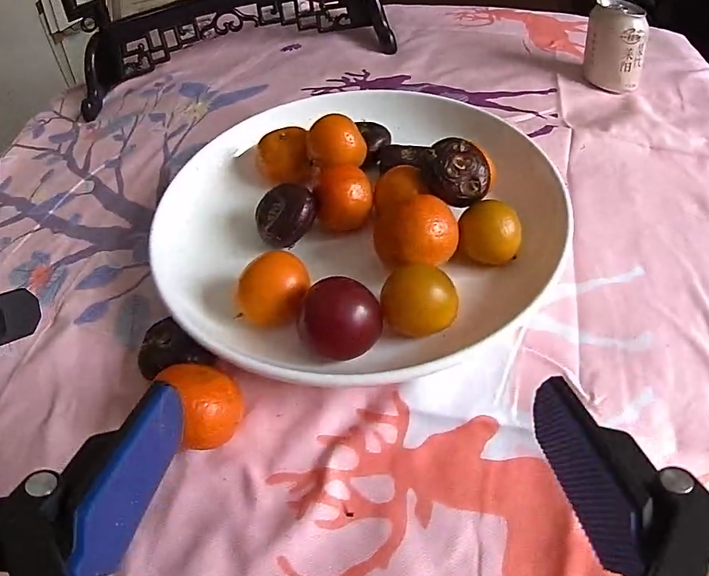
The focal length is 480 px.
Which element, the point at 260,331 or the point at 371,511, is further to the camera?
the point at 260,331

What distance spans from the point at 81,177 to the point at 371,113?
284mm

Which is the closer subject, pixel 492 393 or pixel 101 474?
pixel 101 474

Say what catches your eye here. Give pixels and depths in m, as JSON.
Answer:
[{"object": "drink can", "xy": [615, 44], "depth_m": 0.364}, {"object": "black stand", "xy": [213, 12], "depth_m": 0.491}, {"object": "white plate", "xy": [531, 182], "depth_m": 0.283}, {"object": "dark fruit", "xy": [163, 347], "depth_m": 0.238}, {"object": "orange", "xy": [209, 406], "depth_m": 0.195}]

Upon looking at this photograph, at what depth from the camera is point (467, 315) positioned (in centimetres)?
24.1

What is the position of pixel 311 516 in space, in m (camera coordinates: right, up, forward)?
(-0.019, -0.101, 0.192)

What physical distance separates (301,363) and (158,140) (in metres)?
0.305

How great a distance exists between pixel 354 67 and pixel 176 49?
0.245 meters

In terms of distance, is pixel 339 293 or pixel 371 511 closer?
pixel 371 511

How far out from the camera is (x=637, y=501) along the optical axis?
0.066 metres

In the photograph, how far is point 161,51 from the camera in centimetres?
52.1

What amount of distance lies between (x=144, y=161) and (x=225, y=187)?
129 millimetres

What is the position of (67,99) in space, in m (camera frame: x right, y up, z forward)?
(-0.397, 0.251, 0.530)

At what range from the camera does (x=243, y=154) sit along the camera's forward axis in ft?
1.120

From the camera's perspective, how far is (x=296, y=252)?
0.950 ft

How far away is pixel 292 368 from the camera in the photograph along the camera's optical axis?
22.4 centimetres

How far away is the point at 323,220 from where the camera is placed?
283 millimetres

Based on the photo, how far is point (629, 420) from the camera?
7.75 inches
